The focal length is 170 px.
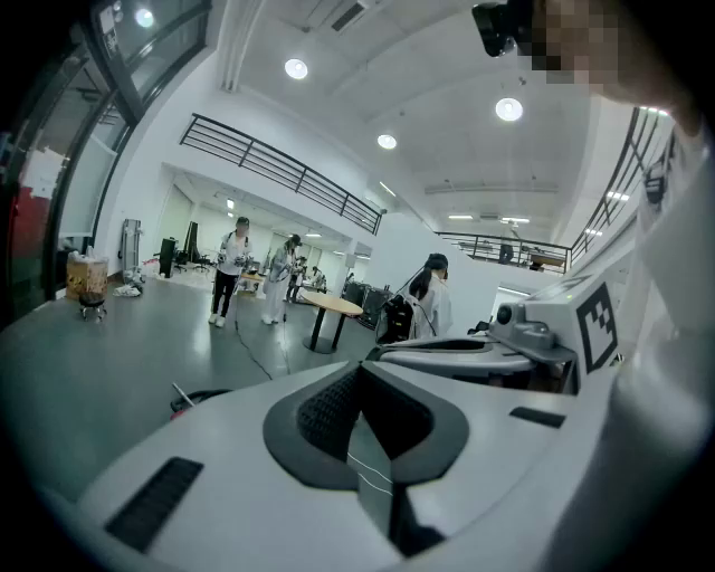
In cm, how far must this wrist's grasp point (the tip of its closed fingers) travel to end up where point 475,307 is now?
445.0

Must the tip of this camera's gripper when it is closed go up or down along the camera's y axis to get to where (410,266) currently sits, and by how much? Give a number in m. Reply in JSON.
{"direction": "up", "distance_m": 0.526}

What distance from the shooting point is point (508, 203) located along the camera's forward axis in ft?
17.859

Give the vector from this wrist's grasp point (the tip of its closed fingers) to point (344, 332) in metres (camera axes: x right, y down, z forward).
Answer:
(-0.324, 1.055, 3.567)

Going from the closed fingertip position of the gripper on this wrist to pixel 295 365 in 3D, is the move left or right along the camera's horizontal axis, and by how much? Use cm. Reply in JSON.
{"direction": "left", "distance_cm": 78.5}

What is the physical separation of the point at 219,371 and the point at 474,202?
9.674 meters

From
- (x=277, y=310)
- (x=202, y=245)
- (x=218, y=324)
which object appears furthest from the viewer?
(x=202, y=245)

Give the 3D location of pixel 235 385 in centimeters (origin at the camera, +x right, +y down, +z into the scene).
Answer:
(-112.2, 93.9, 118.9)

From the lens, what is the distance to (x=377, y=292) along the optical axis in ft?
15.129

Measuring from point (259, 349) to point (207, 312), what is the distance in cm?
134.2

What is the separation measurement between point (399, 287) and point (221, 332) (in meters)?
4.242

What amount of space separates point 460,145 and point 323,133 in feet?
14.105

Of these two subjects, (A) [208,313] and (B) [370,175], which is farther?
(B) [370,175]

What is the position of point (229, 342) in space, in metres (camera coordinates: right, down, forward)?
(-1.661, 0.768, 1.796)

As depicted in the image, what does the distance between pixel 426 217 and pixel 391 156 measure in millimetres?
3664

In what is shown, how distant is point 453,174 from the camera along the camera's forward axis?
5.452 m

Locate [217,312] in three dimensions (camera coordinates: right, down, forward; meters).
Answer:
(-2.216, 0.461, 2.174)

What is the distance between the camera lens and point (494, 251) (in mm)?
5005

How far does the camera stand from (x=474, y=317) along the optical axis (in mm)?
3513

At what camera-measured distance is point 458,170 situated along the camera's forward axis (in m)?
5.130

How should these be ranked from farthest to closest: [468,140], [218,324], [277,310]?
[468,140] > [277,310] > [218,324]

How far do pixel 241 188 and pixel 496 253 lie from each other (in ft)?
25.659

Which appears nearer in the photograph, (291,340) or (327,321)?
(291,340)

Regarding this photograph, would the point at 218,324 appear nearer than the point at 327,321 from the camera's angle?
Yes

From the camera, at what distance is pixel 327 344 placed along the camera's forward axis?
2768mm

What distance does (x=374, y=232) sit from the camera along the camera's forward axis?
239.95 inches

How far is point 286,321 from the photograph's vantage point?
3248 millimetres
